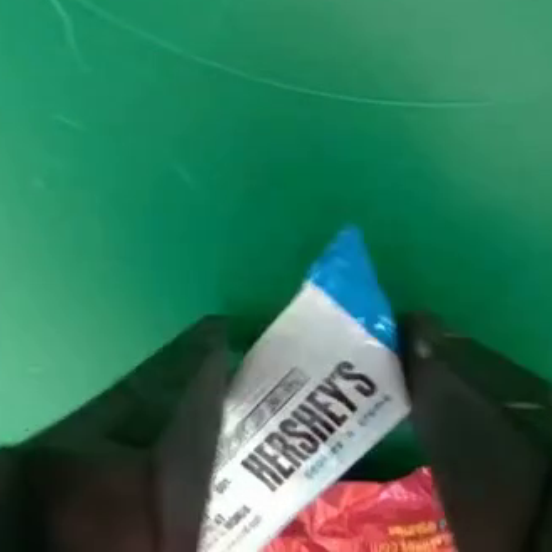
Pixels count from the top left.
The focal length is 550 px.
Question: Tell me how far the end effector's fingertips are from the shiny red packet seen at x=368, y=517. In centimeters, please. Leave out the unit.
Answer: 3.6

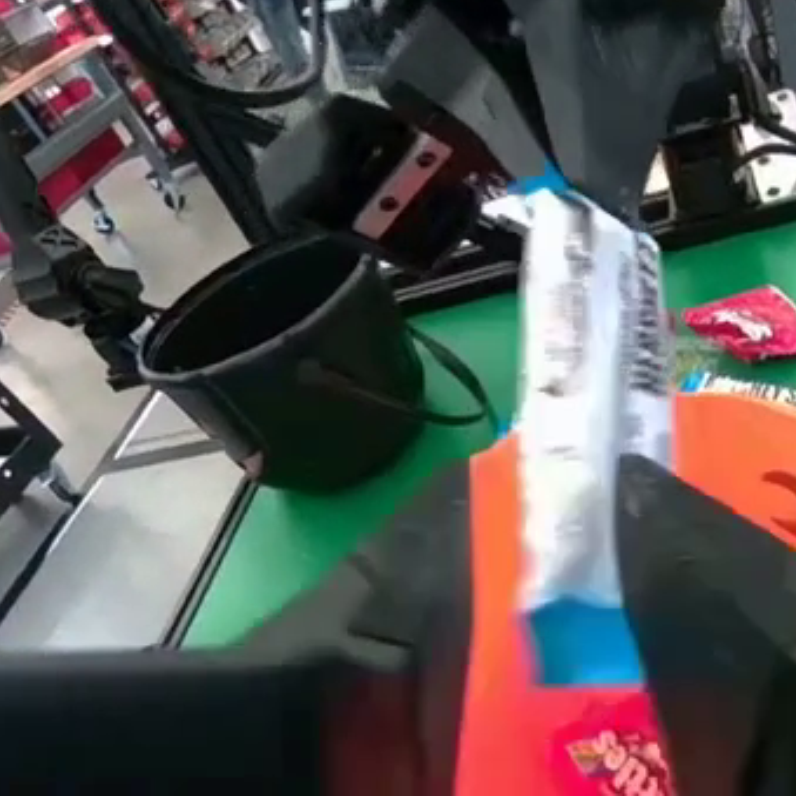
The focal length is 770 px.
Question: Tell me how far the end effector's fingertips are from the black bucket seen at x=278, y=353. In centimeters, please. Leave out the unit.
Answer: 35.3

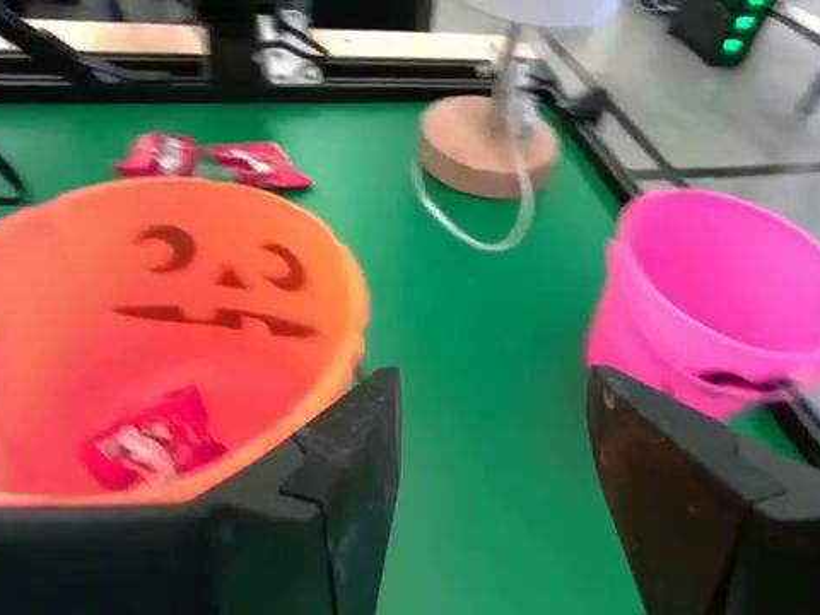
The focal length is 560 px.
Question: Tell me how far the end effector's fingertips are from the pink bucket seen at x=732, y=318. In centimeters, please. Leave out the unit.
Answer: 36.7

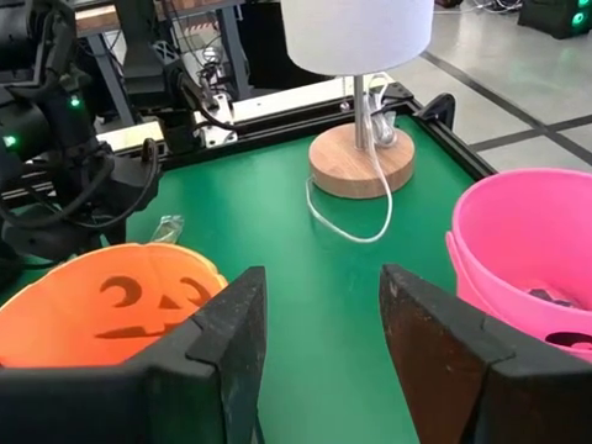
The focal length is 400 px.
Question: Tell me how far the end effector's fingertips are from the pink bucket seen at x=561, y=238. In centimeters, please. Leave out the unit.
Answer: 32.6

